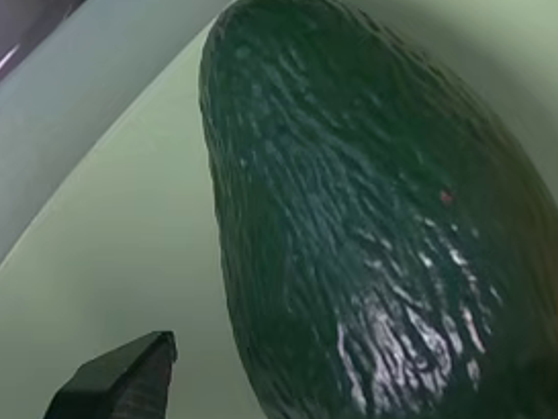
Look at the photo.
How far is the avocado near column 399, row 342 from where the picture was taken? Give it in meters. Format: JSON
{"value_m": 0.115}
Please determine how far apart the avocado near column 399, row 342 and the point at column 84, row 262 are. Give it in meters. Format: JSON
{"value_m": 0.075}
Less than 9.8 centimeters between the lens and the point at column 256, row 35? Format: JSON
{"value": false}
